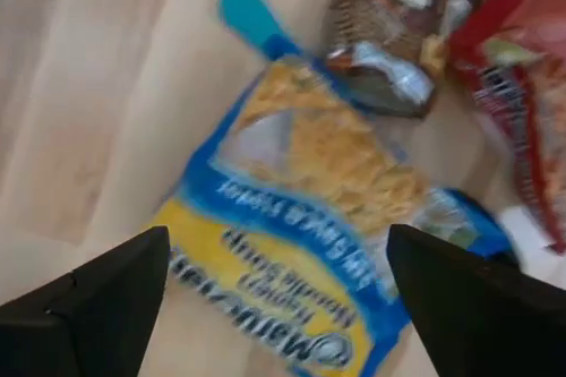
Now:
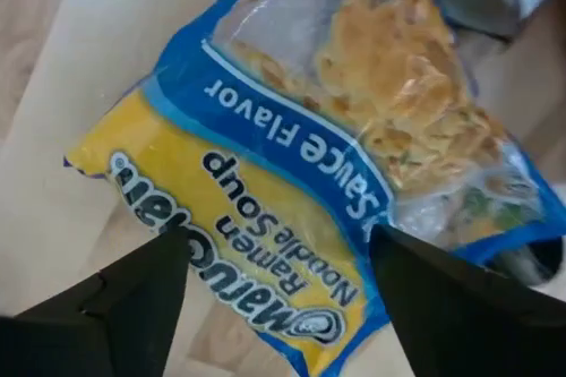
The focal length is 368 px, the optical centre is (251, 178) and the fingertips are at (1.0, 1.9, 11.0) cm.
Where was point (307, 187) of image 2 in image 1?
[295, 242]
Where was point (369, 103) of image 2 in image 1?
[324, 179]
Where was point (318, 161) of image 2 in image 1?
[298, 223]
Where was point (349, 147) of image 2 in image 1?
[317, 209]
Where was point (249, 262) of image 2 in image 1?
[267, 304]
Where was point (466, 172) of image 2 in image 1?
[412, 211]
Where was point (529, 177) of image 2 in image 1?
[457, 207]
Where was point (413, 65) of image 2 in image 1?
[346, 150]
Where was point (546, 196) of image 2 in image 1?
[476, 219]
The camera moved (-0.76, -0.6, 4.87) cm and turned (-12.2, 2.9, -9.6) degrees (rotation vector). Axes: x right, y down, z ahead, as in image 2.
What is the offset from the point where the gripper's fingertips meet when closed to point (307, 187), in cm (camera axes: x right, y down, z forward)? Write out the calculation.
Match in image 1: (295, 242)
Lens distortion: small
With the camera's turn undone = (295, 242) rotated by (12.2, -2.9, 9.6) degrees = (271, 168)
Parallax in x = 271 − 307 = -36 px
Pixels from centre = 271 − 251 = 20 px
Depth = (focal length × move right − pixels from centre × move ahead) / parallax = (368 × (-0.76) − 20 × 4.87) / (-36) = (-279.68 − 97.4) / (-36) = -377.08 / (-36) = 10.5 cm
Right of the camera = (x − centre x) × depth / focal length = (307 − 251) × 10.5 / 368 = 1.6 cm
Down from the camera = (y − centre y) × depth / focal length = (187 − 178) × 10.5 / 368 = 0.3 cm
From the fingertips = (right, down, depth) − fingertips = (1.6, 0.3, 10.5) − (1.0, 1.9, 11.0) = (0.6, -1.6, -0.5) cm
Between the fingers? maybe
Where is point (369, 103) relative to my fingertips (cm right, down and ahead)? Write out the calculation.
Match in image 1: (324, 179)
Lens distortion: small
With the camera's turn undone = (324, 179) rotated by (12.2, -2.9, 9.6) degrees = (311, 111)
Parallax in x = 311 − 369 = -58 px
Pixels from centre = 311 − 251 = 60 px
Depth = (focal length × move right − pixels from centre × move ahead) / parallax = (368 × (-0.76) − 60 × 4.87) / (-58) = (-279.68 − 292.2) / (-58) = -571.88 / (-58) = 9.9 cm
Right of the camera = (x − centre x) × depth / focal length = (369 − 251) × 9.9 / 368 = 3.2 cm
Down from the camera = (y − centre y) × depth / focal length = (103 − 178) × 9.9 / 368 = -2.0 cm
From the fingertips = (right, down, depth) − fingertips = (3.2, -2.0, 9.9) − (1.0, 1.9, 11.0) = (2.2, -3.9, -1.1) cm
Between the fingers? no
